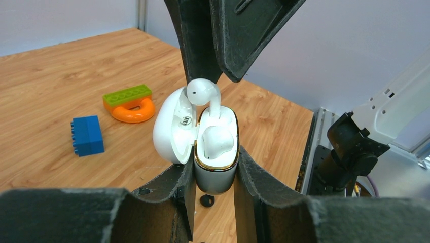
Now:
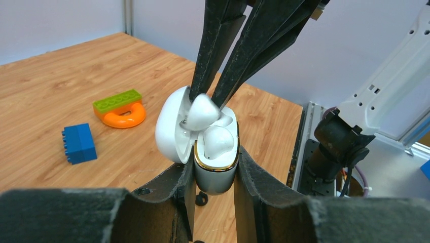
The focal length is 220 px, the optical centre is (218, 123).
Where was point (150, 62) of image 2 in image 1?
[162, 58]
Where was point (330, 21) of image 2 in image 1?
[347, 26]
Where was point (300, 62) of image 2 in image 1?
[314, 67]
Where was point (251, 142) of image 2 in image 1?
[260, 145]
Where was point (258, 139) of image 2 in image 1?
[268, 143]
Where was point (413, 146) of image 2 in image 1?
[427, 159]
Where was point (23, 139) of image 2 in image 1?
[31, 128]
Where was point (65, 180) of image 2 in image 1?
[71, 172]
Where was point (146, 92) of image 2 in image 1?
[156, 88]
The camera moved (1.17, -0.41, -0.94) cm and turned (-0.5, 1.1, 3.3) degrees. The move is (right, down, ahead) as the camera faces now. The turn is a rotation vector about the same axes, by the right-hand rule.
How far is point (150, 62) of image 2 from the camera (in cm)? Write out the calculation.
Match in image 1: (162, 58)
Lens distortion: small
With the camera's turn undone = (162, 58) rotated by (0.5, -1.1, -3.3) degrees = (154, 59)
Disparity in x = 154 − 150 = 4 px, too small to triangulate
Estimated depth ≈ 68.8 cm
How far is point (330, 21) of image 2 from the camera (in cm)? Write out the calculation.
Match in image 1: (347, 26)
Lens distortion: small
With the camera's turn undone = (347, 26) rotated by (0.5, -1.1, -3.3) degrees = (336, 18)
Disparity in x = 336 − 330 = 6 px, too small to triangulate
Estimated depth ≈ 58.4 cm
